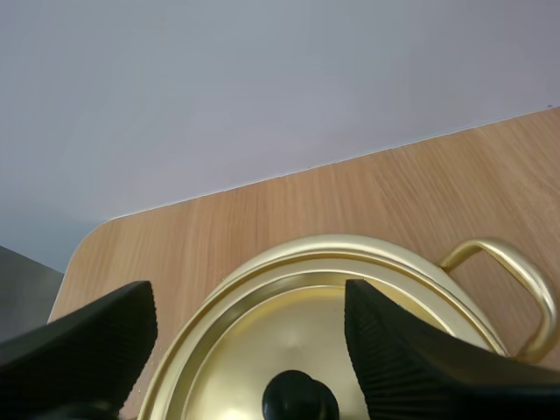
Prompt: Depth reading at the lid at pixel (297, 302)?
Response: approximately 179 millimeters

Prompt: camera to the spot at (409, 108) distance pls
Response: approximately 276 millimeters

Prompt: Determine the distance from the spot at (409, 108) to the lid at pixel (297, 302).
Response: approximately 189 millimeters

